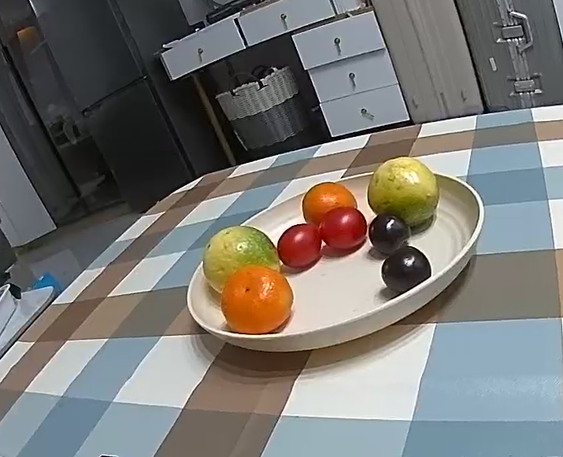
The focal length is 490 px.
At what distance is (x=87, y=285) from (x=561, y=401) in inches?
17.32

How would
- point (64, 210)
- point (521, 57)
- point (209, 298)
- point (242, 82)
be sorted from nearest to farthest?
point (209, 298) < point (521, 57) < point (242, 82) < point (64, 210)

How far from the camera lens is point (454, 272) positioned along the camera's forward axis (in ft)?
0.699

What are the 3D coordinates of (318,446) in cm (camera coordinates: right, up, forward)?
(1.4, -8.5, 17.7)

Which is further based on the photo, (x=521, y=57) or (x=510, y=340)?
(x=521, y=57)

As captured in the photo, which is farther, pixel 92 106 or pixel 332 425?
pixel 92 106

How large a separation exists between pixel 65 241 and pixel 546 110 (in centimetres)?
289.0

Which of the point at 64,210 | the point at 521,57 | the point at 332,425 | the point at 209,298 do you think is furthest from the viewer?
the point at 64,210

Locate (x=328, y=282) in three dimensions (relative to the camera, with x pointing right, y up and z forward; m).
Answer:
(0.027, -0.031, 0.280)

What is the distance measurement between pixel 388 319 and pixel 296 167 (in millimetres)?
338

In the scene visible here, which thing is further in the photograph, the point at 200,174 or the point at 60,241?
the point at 60,241

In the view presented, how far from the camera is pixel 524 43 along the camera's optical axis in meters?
1.524

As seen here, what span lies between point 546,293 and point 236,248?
0.556ft

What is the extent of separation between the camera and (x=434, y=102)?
1825 millimetres

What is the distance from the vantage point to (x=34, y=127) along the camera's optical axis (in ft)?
8.325

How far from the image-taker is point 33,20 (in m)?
2.138

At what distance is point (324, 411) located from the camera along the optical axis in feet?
0.631

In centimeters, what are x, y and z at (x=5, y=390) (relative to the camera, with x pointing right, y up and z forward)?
(-23.4, -12.0, 34.0)

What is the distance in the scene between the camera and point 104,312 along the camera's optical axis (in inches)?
15.11

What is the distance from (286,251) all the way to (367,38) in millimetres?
1697

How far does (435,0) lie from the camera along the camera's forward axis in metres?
1.595

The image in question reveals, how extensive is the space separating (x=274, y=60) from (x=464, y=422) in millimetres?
2088

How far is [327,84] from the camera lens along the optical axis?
6.403ft
